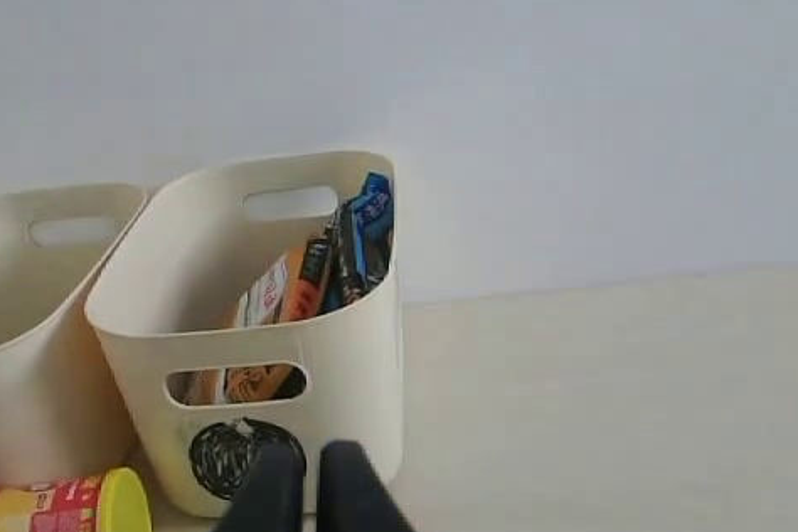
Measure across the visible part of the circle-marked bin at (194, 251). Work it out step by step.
Real span ≈ 16.4 cm
Edges: (103, 343), (399, 327)
Span in the image = √((399 − 103)² + (343 − 327)²) = 296 px
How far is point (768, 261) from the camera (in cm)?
65.1
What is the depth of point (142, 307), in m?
0.55
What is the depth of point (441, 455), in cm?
52.7
